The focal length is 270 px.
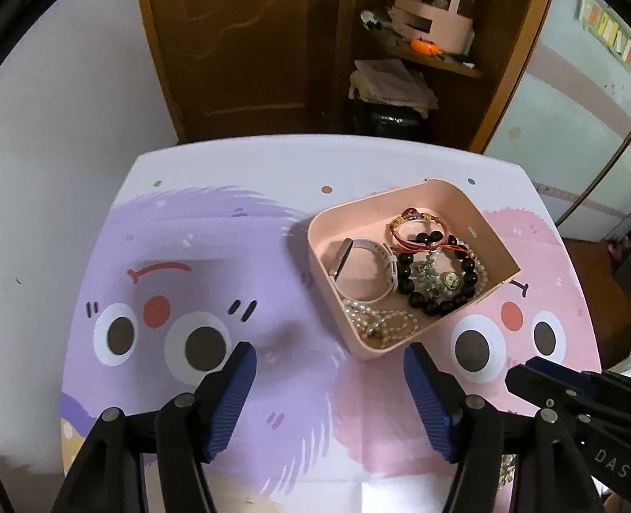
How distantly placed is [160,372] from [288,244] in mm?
175

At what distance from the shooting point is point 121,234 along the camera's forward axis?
277 millimetres

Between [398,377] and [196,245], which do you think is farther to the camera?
[196,245]

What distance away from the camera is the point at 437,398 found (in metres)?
0.074

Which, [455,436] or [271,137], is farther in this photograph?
[271,137]

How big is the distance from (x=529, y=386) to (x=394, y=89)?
1038mm

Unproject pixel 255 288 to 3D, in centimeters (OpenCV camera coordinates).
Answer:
(-5.5, 2.8, 24.5)

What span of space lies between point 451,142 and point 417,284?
0.802 meters

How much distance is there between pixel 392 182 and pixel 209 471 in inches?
14.13

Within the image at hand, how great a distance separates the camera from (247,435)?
17.7 centimetres

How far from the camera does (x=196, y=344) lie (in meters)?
0.215

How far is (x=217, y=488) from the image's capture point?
14.9 centimetres

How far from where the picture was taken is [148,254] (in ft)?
0.861

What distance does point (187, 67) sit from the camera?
96.9 cm

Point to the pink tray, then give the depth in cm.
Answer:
[454, 199], 26.5 cm

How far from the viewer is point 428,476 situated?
0.508 ft

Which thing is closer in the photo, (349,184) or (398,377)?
(398,377)

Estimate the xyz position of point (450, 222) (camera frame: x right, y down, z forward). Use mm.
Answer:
(152, -41, 281)
